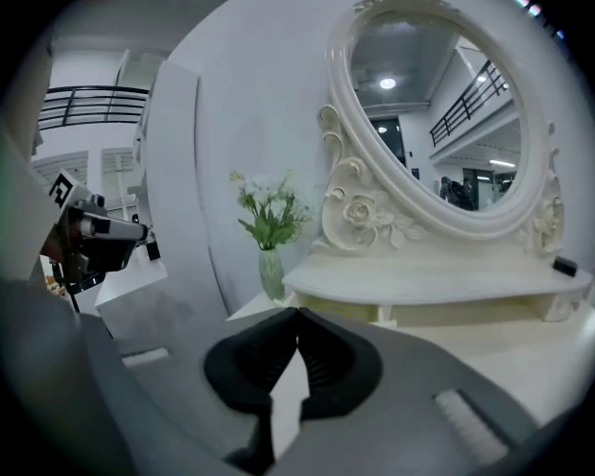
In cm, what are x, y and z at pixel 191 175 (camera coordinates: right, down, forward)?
(-55.7, -32.8, 62.7)

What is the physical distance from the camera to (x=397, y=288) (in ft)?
0.604

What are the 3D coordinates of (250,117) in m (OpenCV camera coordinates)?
(-0.163, -0.420, 0.406)

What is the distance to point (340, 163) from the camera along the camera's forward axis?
0.893 ft

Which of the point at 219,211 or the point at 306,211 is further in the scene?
the point at 219,211

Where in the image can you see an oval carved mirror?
(441, 117)

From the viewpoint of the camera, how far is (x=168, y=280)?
0.545m

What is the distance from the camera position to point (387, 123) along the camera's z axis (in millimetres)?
233

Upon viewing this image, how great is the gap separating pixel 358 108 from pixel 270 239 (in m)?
0.326

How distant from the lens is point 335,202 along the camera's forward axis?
302mm

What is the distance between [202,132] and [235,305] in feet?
3.125

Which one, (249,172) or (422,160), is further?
(249,172)

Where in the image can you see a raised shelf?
[441, 280]

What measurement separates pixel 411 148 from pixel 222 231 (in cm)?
74.2

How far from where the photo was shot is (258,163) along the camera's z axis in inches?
17.27

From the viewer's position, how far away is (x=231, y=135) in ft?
1.535

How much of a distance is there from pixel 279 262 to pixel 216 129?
2.126 feet

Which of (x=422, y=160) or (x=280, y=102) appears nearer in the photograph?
(x=422, y=160)

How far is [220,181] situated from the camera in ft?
1.837
